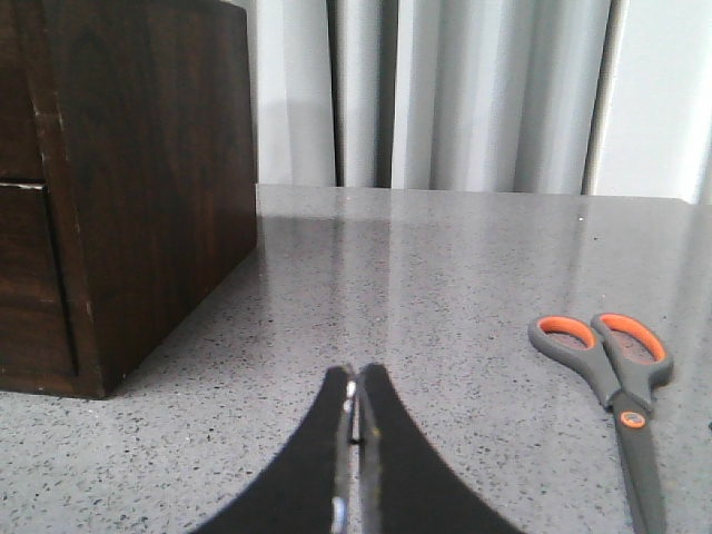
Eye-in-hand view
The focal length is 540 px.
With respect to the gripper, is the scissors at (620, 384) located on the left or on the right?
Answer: Pretty sure it's right.
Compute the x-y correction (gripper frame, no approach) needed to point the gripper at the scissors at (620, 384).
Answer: It's 14.3 centimeters to the right and 9.9 centimeters down.
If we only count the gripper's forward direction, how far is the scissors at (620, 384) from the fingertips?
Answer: 15.4 centimeters in the pointing direction.
